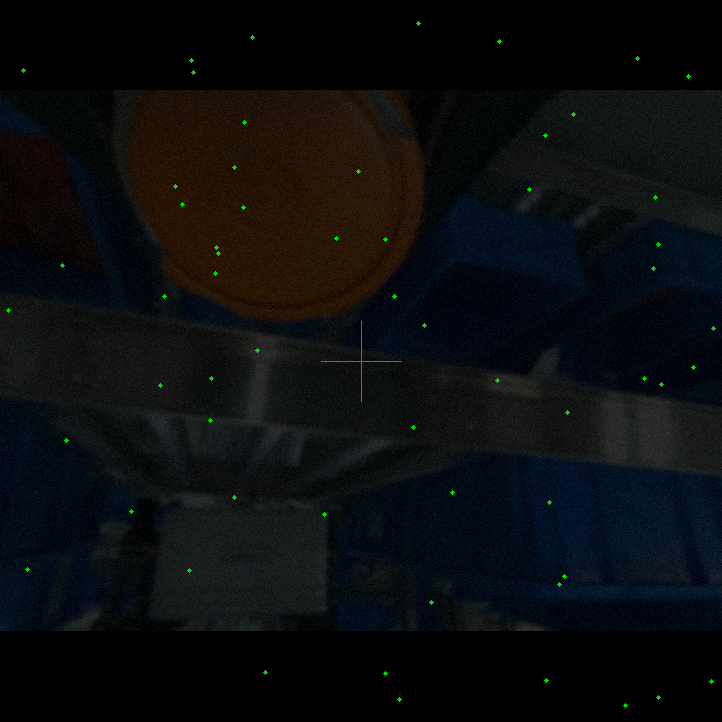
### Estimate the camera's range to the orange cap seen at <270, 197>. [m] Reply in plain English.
0.07 m or so.

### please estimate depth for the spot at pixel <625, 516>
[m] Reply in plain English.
About 0.56 m from the camera.

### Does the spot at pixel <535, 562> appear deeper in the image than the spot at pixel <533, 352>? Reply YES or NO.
NO.

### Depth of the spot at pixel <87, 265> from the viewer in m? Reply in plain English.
Around 1.01 m.

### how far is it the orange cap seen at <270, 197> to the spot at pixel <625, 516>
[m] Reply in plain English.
I'd say 0.65 m.

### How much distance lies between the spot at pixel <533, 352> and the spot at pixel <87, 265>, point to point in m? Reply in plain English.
approx 1.16 m

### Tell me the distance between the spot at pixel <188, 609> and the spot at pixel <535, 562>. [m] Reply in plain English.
That's roughly 0.80 m.

